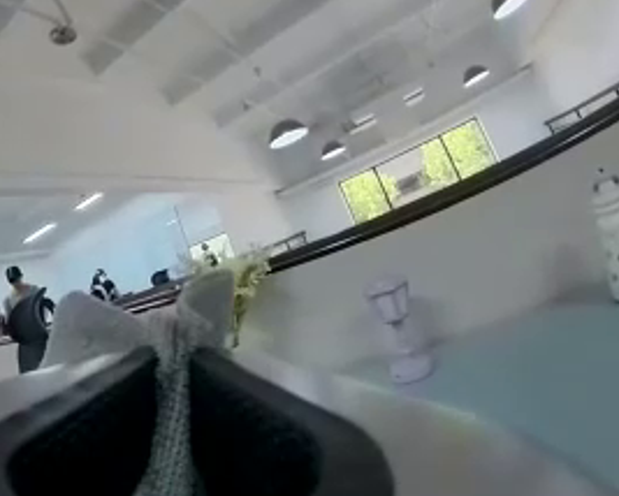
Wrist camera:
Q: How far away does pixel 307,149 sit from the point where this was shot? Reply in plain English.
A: The camera is separated from pixel 307,149 by 6.02 meters.
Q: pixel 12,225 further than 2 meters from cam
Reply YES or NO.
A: YES
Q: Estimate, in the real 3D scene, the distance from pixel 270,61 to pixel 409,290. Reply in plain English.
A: Between pixel 270,61 and pixel 409,290, the distance is 4.64 meters.
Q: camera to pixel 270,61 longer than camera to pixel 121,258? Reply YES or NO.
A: NO
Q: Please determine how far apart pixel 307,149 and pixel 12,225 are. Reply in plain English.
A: Straight-line distance, pixel 307,149 to pixel 12,225: 5.21 meters.
